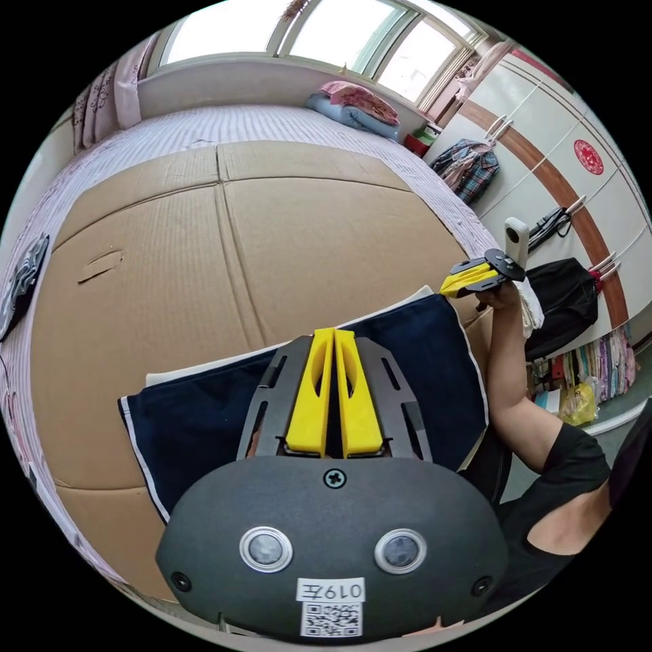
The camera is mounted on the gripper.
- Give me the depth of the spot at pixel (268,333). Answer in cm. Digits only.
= 33.6
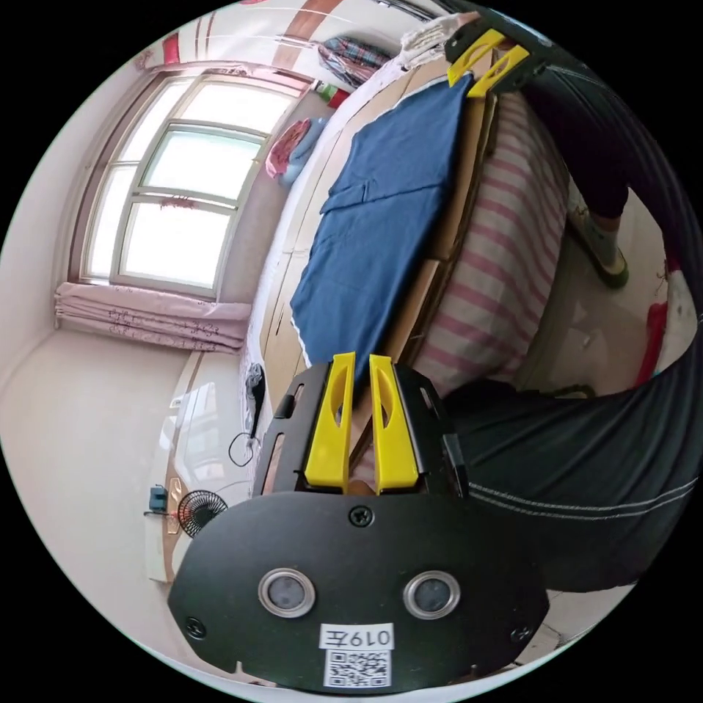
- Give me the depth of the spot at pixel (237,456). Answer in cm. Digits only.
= 150.3
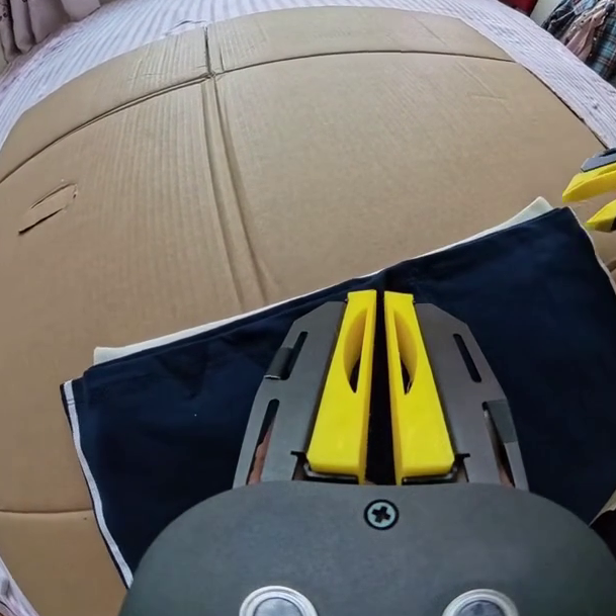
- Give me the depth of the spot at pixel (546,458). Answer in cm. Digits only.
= 23.7
